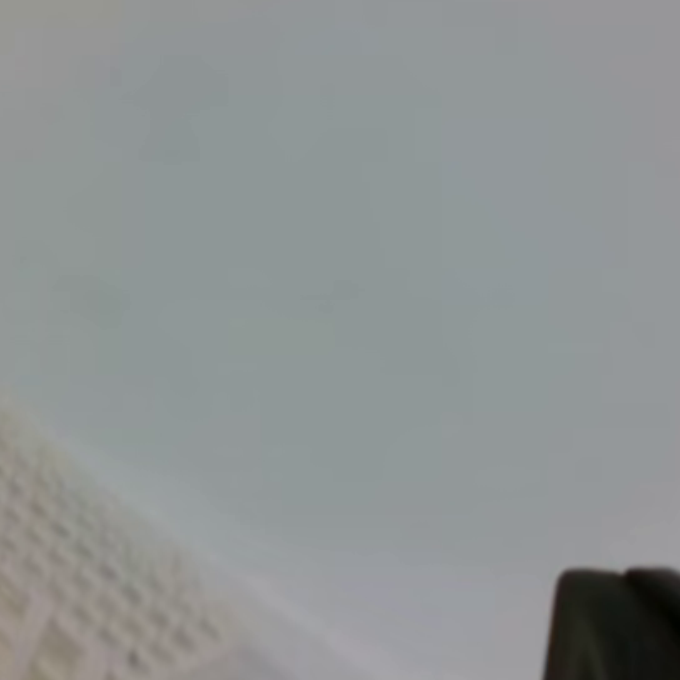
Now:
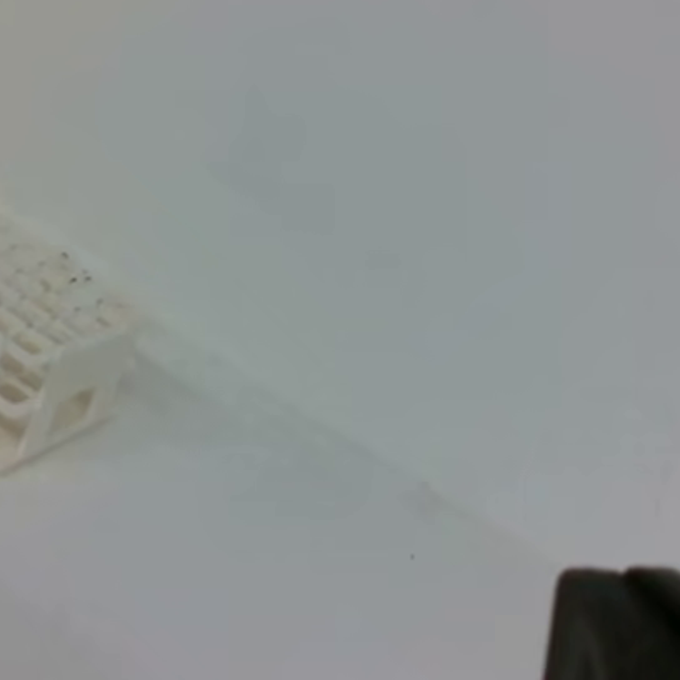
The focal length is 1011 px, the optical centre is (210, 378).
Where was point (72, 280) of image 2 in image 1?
[180, 590]
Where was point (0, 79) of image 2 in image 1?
[130, 366]
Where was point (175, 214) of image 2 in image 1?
[284, 504]
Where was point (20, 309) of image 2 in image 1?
[128, 623]
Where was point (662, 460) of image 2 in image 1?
out of view
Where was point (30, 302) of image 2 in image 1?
[139, 615]
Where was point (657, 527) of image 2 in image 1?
out of view
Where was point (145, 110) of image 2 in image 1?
[261, 408]
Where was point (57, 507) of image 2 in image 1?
out of view
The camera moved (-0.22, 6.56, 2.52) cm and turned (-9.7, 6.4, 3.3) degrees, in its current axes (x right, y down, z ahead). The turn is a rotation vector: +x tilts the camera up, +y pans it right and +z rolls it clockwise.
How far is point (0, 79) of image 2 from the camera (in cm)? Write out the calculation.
In image 1: (130, 366)
Lens distortion: small
Without the rotation = (130, 366) rotated by (9.7, -6.4, -3.3) degrees = (7, 199)
Parallax in y = 199 - 79 = 120 px
Pixels from centre = 199 - 378 = -179 px
Depth = (focal length × move down - pixels from centre × move ahead) / parallax = (1011 × 6.56 - (-179) × 2.52) / 120 = (6632.16 - (-451.08)) / 120 = 7083.24 / 120 = 59.0 cm
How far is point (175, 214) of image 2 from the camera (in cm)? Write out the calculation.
In image 1: (284, 504)
Lens distortion: small
Without the rotation = (284, 504) rotated by (9.7, -6.4, -3.3) degrees = (173, 331)
Parallax in y = 331 - 214 = 117 px
Pixels from centre = 331 - 378 = -47 px
Depth = (focal length × move down - pixels from centre × move ahead) / parallax = (1011 × 6.56 - (-47) × 2.52) / 117 = (6632.16 - (-118.44)) / 117 = 6750.6 / 117 = 57.7 cm
